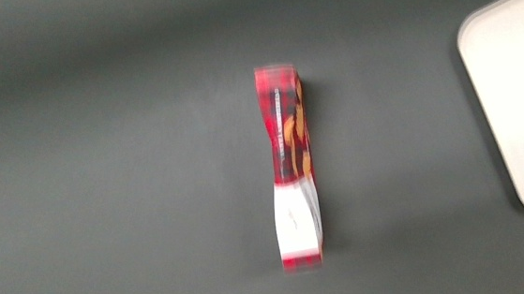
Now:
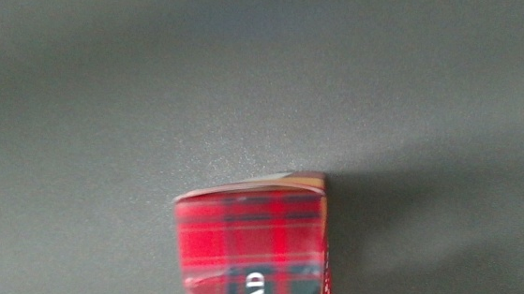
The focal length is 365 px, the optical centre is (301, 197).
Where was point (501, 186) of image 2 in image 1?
[361, 82]
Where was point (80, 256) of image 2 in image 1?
[175, 121]
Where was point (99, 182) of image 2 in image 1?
[184, 86]
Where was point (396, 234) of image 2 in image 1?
[318, 105]
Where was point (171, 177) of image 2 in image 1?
[218, 83]
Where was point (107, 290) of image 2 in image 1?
[189, 137]
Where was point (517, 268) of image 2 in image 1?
[368, 117]
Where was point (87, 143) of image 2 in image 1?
[177, 68]
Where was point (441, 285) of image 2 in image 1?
[337, 126]
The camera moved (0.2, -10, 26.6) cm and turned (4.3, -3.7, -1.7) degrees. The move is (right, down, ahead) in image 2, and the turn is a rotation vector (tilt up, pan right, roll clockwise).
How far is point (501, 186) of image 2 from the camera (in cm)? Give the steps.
In image 1: (361, 82)
Lens distortion: small
With the camera's turn undone = (361, 82) rotated by (-4.3, 3.7, 1.7) degrees = (387, 112)
Parallax in x = 387 − 501 = -114 px
Pixels from centre = 387 − 301 = 86 px
Depth = (focal length × move right − pixels from centre × move ahead) / parallax = (365 × 0.2 − 86 × 26.6) / (-114) = (73 − 2287.6) / (-114) = -2214.6 / (-114) = 19.4 cm
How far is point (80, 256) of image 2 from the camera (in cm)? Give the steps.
In image 1: (175, 121)
Lens distortion: small
With the camera's turn undone = (175, 121) rotated by (-4.3, 3.7, 1.7) degrees = (204, 147)
Parallax in x = 204 − 80 = 124 px
Pixels from centre = 204 − 301 = -97 px
Depth = (focal length × move right − pixels from centre × move ahead) / parallax = (365 × 0.2 − (-97) × 26.6) / 124 = (73 − (-2580.2)) / 124 = 2653.2 / 124 = 21.4 cm
